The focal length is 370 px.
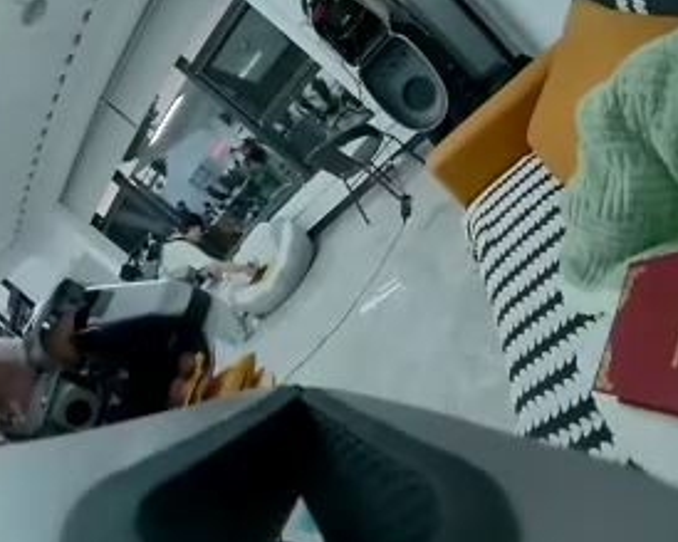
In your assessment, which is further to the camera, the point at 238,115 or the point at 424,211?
the point at 238,115

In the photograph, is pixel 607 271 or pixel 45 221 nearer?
pixel 607 271

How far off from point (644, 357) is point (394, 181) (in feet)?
8.25

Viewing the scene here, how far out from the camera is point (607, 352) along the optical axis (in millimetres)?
403

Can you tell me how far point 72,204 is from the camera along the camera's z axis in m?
4.09

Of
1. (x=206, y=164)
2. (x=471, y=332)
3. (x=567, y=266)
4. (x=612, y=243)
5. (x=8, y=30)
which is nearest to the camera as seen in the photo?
(x=612, y=243)

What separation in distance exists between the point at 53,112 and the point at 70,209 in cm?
147.0

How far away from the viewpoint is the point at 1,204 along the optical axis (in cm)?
327.7

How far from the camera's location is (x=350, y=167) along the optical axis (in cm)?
237.6

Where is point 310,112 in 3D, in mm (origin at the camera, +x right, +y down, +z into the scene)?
(-244, -1402, 3129)

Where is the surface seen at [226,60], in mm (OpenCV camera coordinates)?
(-997, -1866, 2926)

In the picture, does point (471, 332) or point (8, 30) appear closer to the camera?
point (471, 332)

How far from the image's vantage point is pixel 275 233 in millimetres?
3398

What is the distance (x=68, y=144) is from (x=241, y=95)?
2075 millimetres

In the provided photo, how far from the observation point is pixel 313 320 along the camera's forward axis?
244.2cm

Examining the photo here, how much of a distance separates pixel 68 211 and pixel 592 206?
5284mm

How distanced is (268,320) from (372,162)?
157.2 cm

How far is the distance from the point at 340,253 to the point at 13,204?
406.0cm

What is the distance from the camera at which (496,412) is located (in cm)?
101.8

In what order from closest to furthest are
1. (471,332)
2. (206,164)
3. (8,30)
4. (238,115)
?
(471,332), (8,30), (238,115), (206,164)

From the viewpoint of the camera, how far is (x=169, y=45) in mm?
2812

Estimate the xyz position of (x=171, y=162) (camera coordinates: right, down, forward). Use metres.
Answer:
(-1.783, -1.137, 3.653)

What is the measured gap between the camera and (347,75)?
2.67 metres
